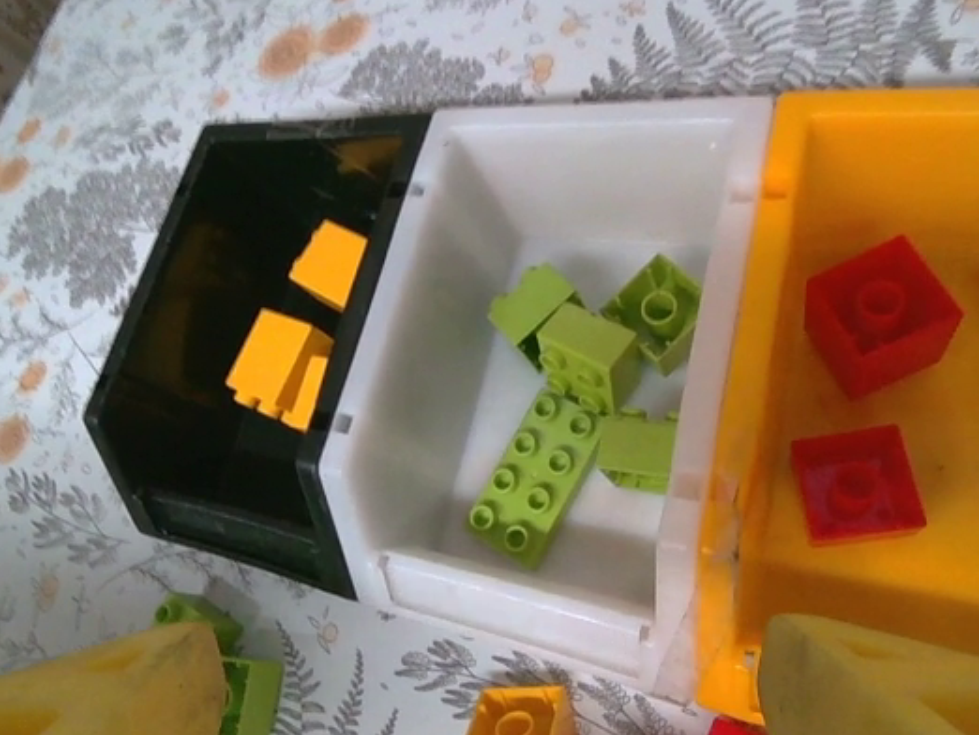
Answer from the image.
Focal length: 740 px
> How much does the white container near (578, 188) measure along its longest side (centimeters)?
I make the white container near (578, 188) about 18.1 cm.
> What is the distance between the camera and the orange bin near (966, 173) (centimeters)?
Approximately 21.6 cm.
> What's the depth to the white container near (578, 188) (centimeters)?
27.8 cm from the camera.
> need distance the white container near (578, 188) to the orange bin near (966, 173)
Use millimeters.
It's about 125 mm.
